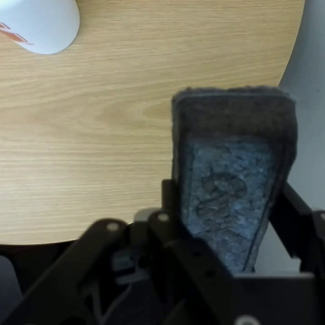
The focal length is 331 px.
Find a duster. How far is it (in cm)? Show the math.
Pixel: (231, 180)
Edge pixels: (174, 181), (286, 179)
Size in pixels = sqrt((286 - 174)^2 + (181 - 179)^2) = 112 px
True size ≈ 4.4 cm
Depth = focal length * true size / size in pixels = 331 * 4.4 / 112 = 13.0 cm
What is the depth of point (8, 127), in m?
0.435
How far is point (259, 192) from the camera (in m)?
0.135
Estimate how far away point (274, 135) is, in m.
0.119
